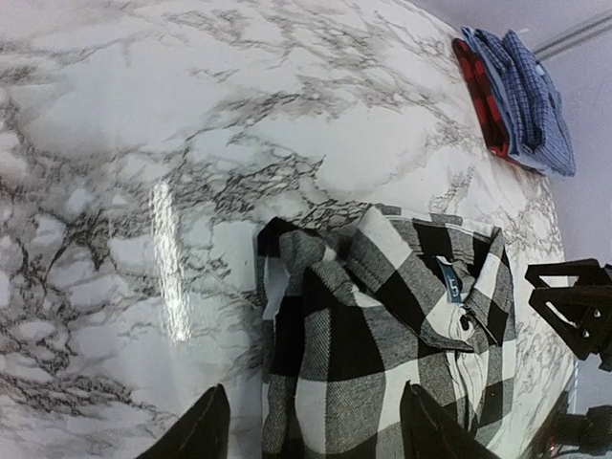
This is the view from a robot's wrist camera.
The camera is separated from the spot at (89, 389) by 12.5 centimeters.
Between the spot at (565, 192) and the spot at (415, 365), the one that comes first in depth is the spot at (415, 365).
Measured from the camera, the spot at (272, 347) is 17.1 centimeters away.
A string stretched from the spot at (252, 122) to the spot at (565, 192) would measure 68.0 centimeters.
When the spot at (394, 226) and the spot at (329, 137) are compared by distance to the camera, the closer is the spot at (394, 226).
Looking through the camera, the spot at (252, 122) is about 20.5 centimeters away.
